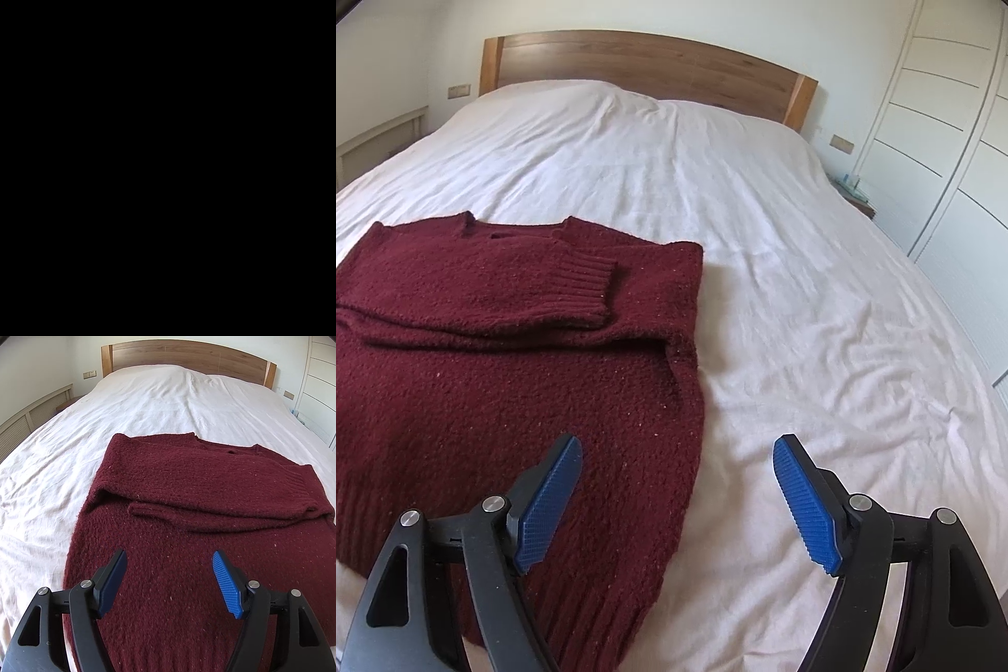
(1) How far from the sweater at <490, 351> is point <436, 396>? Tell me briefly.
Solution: It's about 63mm.
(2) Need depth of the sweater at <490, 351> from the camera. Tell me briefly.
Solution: It's about 244mm away.
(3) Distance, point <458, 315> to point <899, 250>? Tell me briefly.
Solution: It comes to 963mm.
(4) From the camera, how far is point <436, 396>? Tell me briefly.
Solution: Its depth is about 200mm.
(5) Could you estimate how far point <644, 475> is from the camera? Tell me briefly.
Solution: Somewhere near 202mm.
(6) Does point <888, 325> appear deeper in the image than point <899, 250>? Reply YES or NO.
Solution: NO
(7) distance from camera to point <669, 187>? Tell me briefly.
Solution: The camera is 584mm from point <669, 187>.
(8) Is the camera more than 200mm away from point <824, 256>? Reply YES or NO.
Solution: YES
